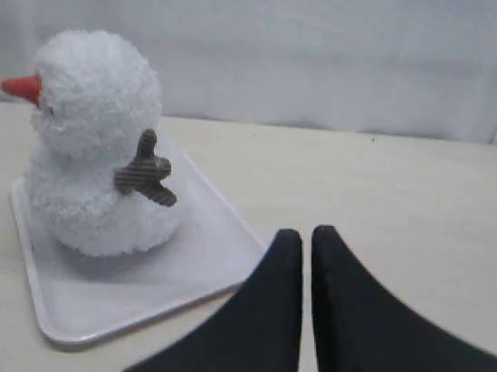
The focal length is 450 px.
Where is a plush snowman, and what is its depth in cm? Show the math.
Position in the image: (105, 186)
Edges: (72, 30), (123, 252)
Span in the image = √((123 − 72)² + (252 − 30)²) = 228 px
Physical span ≈ 18.3 cm
Distance = focal length × physical span ÷ span in the image = 450 × 18.3 ÷ 228 = 36.1 cm
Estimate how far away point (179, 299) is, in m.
0.373
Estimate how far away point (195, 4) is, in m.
0.656
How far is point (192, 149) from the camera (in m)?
0.616
